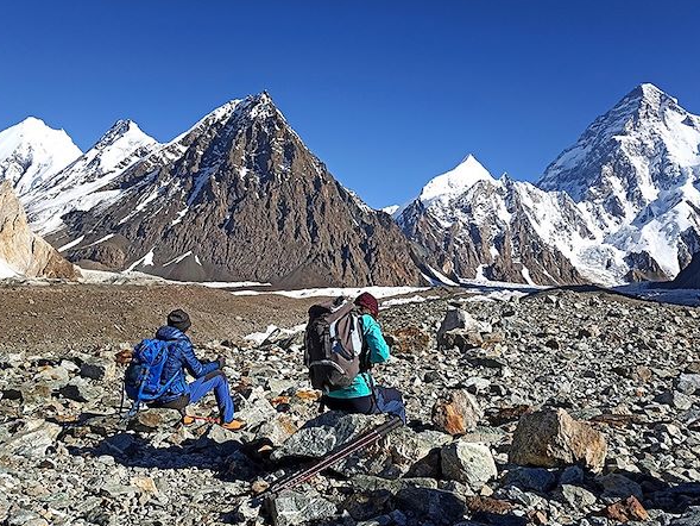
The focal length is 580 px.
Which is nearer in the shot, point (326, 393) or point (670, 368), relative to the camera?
point (326, 393)

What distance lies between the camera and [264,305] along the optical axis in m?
57.2

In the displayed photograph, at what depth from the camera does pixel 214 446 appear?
7.87 m

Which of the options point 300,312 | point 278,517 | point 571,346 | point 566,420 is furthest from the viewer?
point 300,312

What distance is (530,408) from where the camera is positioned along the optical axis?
9.57 m

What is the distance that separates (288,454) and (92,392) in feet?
20.0

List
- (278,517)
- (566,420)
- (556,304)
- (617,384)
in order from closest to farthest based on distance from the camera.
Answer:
(278,517) → (566,420) → (617,384) → (556,304)

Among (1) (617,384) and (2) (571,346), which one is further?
(2) (571,346)

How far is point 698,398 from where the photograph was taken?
10.4 metres

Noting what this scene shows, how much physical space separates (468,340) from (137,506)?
442 inches

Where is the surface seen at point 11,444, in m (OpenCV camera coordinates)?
(-4.48, 2.40, 7.65)

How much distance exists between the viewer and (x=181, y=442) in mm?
8165

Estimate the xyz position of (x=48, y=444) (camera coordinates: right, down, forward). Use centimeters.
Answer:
(-404, 243, 774)

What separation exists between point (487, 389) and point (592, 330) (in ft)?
26.4

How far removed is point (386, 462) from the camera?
21.4 ft

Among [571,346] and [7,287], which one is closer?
[571,346]

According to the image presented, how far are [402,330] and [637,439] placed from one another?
399 inches

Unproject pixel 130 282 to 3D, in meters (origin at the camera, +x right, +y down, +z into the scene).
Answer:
(-26.19, 2.38, 69.38)

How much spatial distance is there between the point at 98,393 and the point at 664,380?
1151cm

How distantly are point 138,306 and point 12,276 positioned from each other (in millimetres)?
28585

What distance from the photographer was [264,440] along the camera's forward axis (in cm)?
709

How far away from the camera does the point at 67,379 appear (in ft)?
39.7

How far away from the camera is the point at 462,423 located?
330 inches
